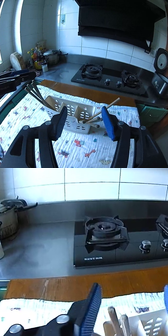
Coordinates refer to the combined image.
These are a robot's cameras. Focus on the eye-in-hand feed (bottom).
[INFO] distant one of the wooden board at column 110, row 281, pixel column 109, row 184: pixel column 109, row 184
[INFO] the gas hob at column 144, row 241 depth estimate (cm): 70.7
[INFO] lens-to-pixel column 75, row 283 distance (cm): 54.5
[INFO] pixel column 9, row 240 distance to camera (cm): 85.7
